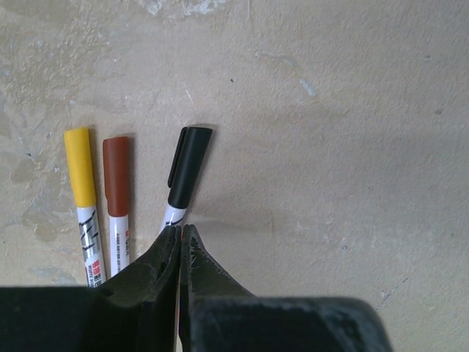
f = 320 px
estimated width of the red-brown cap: 12 mm
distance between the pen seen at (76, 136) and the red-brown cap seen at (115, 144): 21 mm
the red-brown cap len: 41 mm
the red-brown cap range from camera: 152 mm
